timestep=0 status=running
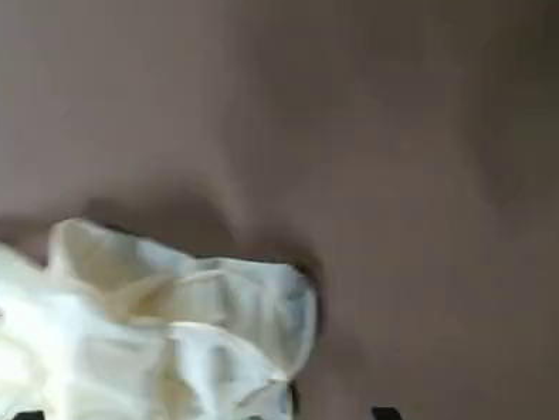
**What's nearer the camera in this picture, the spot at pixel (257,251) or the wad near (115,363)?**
wad near (115,363)

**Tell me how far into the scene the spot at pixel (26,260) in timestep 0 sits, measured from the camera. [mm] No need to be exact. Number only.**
202

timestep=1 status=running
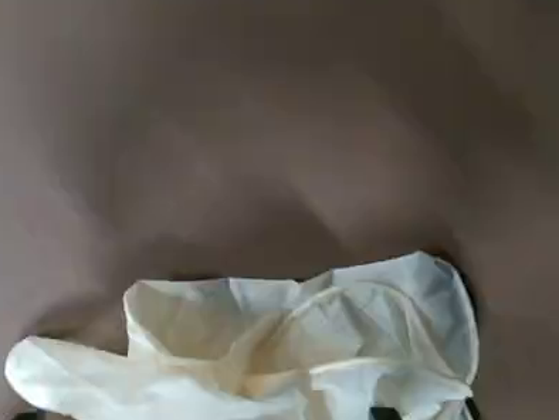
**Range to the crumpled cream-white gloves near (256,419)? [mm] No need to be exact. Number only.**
152

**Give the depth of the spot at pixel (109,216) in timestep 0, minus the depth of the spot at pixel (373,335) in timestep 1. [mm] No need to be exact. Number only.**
49

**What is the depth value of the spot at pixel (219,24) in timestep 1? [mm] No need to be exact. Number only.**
156

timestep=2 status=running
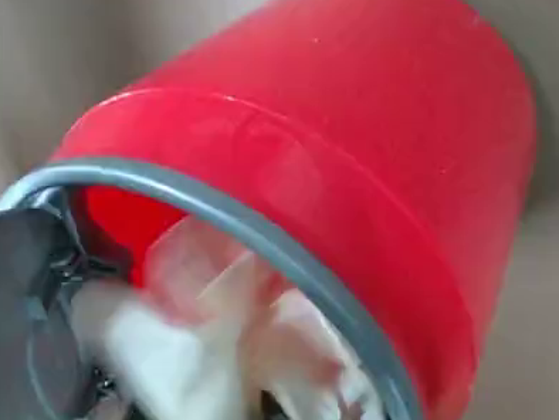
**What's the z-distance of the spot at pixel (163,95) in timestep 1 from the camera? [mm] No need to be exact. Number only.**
158

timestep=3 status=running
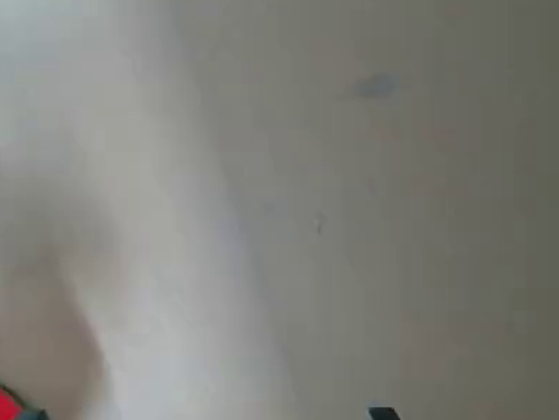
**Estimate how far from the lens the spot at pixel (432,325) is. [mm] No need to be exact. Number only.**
587

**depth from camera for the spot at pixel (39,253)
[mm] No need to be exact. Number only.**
634

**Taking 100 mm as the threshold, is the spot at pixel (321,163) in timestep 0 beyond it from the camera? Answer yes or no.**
Yes

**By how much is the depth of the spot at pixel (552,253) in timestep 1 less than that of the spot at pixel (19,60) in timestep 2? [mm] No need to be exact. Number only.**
276

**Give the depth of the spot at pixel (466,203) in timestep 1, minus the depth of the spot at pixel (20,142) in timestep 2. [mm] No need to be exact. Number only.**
-341

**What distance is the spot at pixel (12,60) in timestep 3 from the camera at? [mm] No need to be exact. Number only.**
604

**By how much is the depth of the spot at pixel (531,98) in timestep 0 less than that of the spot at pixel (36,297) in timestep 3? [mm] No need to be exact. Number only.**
431

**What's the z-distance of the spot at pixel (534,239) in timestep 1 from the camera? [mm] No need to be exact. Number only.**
171

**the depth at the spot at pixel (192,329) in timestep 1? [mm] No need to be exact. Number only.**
164

